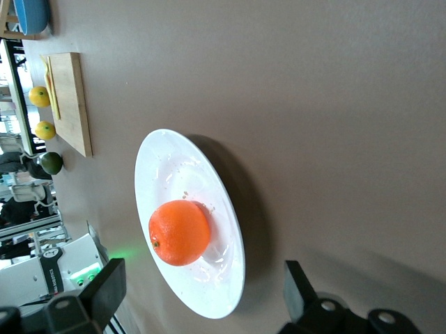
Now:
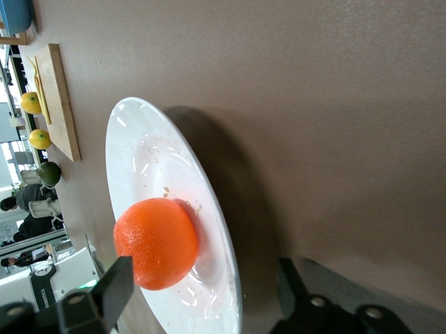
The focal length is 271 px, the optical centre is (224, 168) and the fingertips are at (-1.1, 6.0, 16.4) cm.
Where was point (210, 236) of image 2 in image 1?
[220, 229]
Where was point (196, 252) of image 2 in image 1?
[209, 240]
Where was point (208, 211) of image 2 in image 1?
[220, 212]
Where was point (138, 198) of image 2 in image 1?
[159, 197]
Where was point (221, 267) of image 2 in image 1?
[227, 251]
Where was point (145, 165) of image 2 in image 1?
[169, 174]
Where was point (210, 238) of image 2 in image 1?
[219, 231]
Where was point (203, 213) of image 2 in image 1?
[216, 213]
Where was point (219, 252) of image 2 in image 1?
[227, 241]
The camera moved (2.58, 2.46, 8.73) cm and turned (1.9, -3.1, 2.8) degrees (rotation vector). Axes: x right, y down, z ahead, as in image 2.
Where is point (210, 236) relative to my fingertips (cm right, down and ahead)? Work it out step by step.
Match in image 1: (220, 229)
Lens distortion: small
Without the rotation = (220, 229) rotated by (-1.9, 3.1, -2.8) degrees = (238, 238)
Disparity in x = 238 - 210 = 28 px
Pixels from centre = 238 - 224 = 14 px
Depth = (focal length × move right - pixels from centre × move ahead) / disparity = (271 × 2.58 - 14 × 8.73) / 28 = (699.18 - 122.22) / 28 = 576.96 / 28 = 20.6 cm
Right of the camera = (x - centre x) × depth / focal length = (210 - 224) × 20.6 / 271 = -1.1 cm
Down from the camera = (y - centre y) × depth / focal length = (236 - 168) × 20.6 / 271 = 5.2 cm
Offset = (right, down, depth) - fingertips = (-1.1, 5.2, 20.6) - (-1.1, 6.0, 16.4) = (0.0, -0.8, 4.2) cm
Would closing now pinch that exact spot? no
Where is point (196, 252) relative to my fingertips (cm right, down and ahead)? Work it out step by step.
Match in image 1: (209, 240)
Lens distortion: small
Without the rotation = (209, 240) rotated by (-1.9, 3.1, -2.8) degrees = (227, 250)
Disparity in x = 227 - 196 = 31 px
Pixels from centre = 227 - 224 = 3 px
Depth = (focal length × move right - pixels from centre × move ahead) / disparity = (271 × 2.58 - 3 × 8.73) / 31 = (699.18 - 26.19) / 31 = 672.99 / 31 = 21.7 cm
Right of the camera = (x - centre x) × depth / focal length = (196 - 224) × 21.7 / 271 = -2.2 cm
Down from the camera = (y - centre y) × depth / focal length = (252 - 168) × 21.7 / 271 = 6.7 cm
Offset = (right, down, depth) - fingertips = (-2.2, 6.7, 21.7) - (-1.1, 6.0, 16.4) = (-1.1, 0.7, 5.3) cm
Would closing now pinch that exact spot? no
